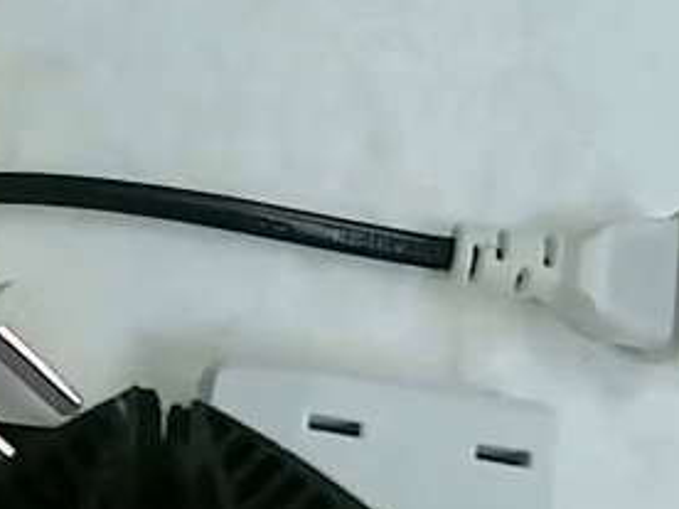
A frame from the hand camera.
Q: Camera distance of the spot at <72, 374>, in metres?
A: 0.157 m.
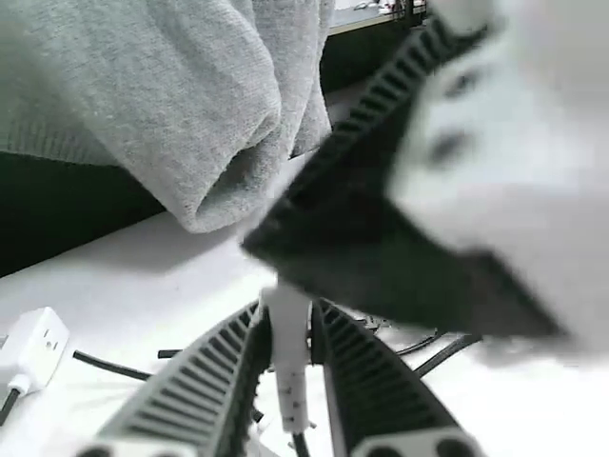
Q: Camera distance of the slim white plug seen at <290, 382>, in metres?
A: 0.123 m.
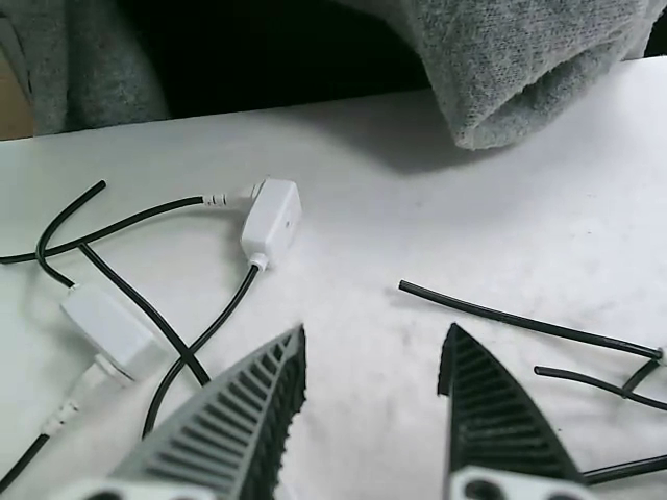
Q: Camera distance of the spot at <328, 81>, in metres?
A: 0.392 m.
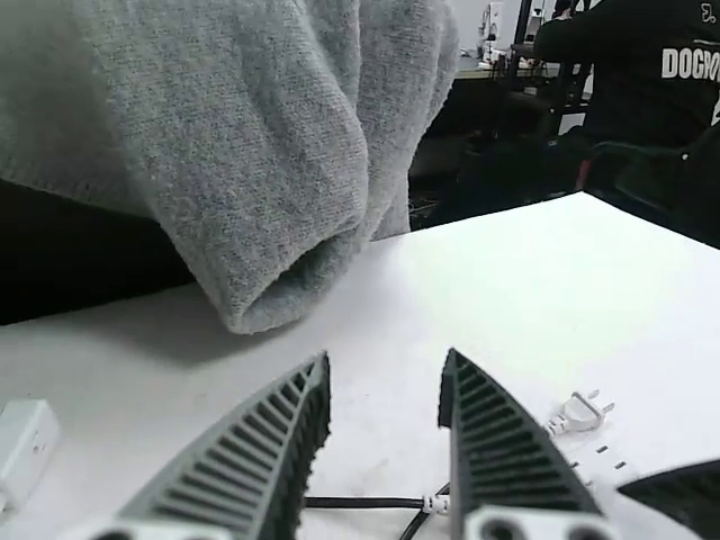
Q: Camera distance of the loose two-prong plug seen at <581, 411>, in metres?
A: 0.299 m.
